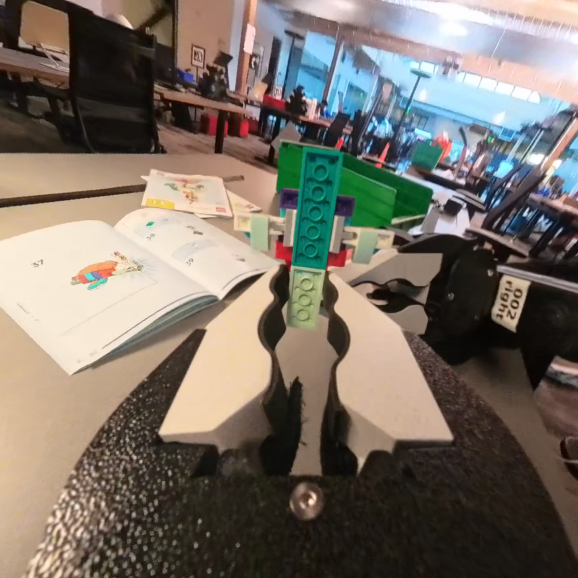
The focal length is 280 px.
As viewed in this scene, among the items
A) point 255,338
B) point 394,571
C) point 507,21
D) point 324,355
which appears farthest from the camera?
point 507,21

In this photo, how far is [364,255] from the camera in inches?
5.02

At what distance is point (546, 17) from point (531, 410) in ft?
20.045

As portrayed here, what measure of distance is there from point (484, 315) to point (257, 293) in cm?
21.5

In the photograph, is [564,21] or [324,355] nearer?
[324,355]

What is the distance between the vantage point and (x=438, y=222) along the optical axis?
1170mm

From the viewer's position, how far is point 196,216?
1.415 feet

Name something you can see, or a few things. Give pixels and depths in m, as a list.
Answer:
- grey desk [20,386]: 0.174 m
- green bin [376,192]: 0.489 m
- open instruction booklet [105,280]: 0.250 m
- lego model [315,214]: 0.122 m

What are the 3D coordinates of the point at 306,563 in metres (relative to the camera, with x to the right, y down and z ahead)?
(0.003, 0.041, 0.041)

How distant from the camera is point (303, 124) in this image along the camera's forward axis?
4.442 metres

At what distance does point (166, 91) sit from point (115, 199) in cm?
277.5

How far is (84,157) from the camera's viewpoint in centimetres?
52.4

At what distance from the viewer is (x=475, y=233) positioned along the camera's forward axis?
1.112 meters

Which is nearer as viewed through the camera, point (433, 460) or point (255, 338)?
point (433, 460)

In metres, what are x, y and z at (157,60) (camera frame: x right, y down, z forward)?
(-1.861, -3.257, 4.367)

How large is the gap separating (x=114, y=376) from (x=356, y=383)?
181 millimetres

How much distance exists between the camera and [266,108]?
4399 mm

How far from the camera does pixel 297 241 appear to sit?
127 millimetres
